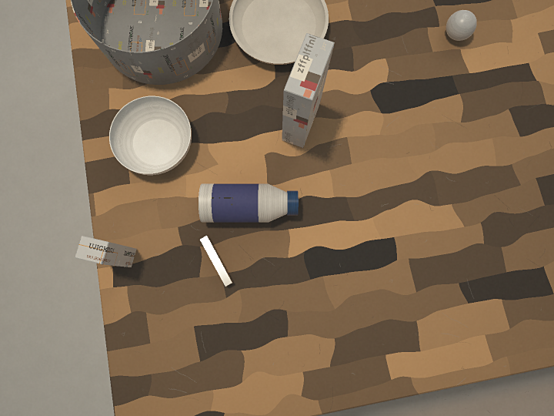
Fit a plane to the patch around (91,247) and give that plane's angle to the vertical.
~90 degrees
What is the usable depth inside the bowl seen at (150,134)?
~3 cm
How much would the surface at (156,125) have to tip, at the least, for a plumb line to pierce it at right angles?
~0 degrees
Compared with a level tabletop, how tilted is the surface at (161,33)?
~0 degrees
